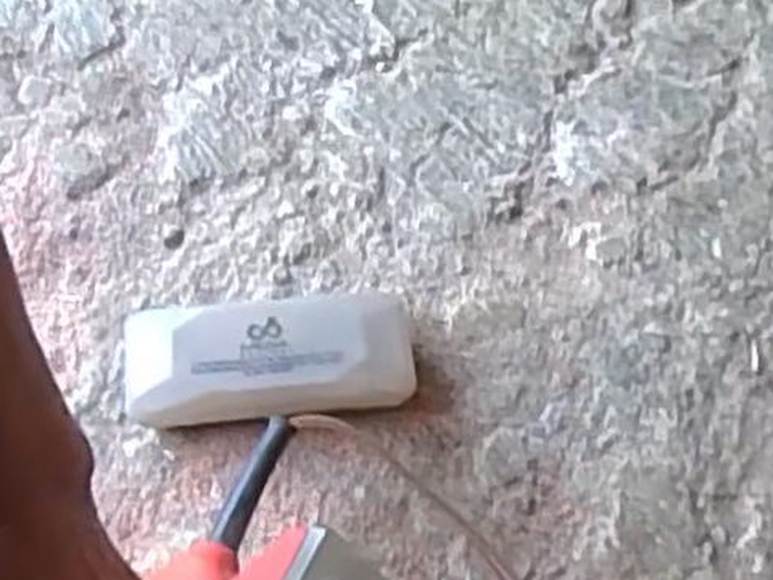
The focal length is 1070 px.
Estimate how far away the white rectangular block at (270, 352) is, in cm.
58.9
